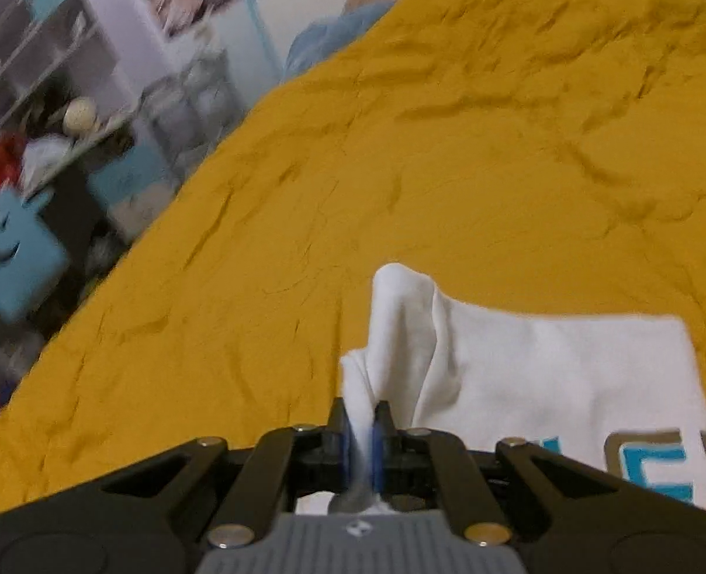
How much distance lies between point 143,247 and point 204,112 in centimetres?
109.9

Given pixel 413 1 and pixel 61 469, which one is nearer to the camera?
pixel 61 469

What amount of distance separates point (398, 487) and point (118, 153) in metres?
1.85

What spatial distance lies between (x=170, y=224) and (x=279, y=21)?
1188 millimetres

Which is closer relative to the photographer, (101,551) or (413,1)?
(101,551)

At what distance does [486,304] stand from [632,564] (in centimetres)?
32.7

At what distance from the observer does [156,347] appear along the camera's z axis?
1.588 feet

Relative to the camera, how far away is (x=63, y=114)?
1.69 m

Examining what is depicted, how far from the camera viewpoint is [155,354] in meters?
0.47

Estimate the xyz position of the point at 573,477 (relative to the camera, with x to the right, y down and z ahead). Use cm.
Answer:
(4.4, 3.7, 7.3)

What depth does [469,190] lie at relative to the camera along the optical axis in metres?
0.51

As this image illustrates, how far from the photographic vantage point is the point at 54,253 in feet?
4.50

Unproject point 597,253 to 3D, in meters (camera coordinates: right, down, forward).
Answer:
(0.221, -0.032, 0.351)

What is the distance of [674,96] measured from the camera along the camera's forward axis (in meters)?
0.51

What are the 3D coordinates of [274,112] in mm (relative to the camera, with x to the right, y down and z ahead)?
(-177, -392, 917)

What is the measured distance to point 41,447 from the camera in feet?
1.28

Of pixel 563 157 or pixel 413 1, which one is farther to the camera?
pixel 413 1

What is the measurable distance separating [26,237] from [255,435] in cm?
152.0

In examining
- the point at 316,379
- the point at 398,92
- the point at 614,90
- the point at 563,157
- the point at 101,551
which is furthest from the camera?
the point at 398,92

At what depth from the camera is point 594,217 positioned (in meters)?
0.39

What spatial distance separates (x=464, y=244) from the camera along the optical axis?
43.3cm

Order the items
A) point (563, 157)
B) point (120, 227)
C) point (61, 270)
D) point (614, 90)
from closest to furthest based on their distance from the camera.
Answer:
point (563, 157) < point (614, 90) < point (61, 270) < point (120, 227)

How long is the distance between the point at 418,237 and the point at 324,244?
0.12 m
